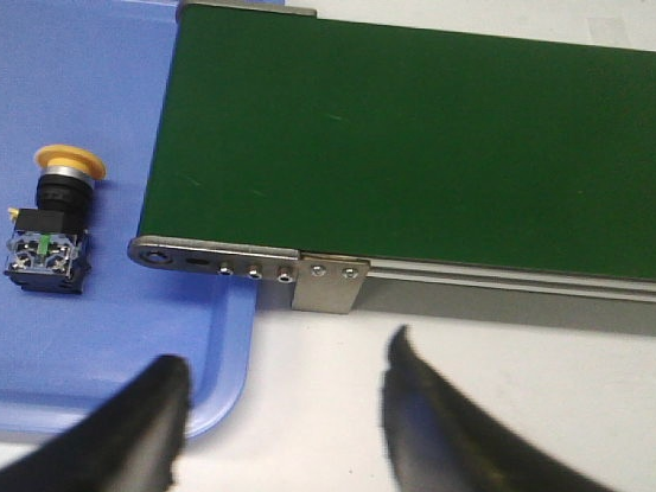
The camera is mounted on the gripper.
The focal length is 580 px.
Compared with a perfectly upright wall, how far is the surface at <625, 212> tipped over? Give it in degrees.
89
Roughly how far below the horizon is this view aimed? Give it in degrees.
63
